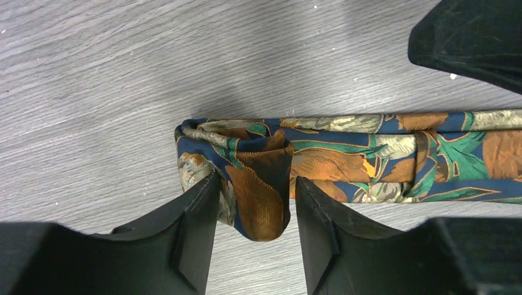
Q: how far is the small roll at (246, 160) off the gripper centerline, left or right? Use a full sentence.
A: The left/right displacement of the small roll at (246, 160) relative to the tool tip is 0.4 cm to the left.
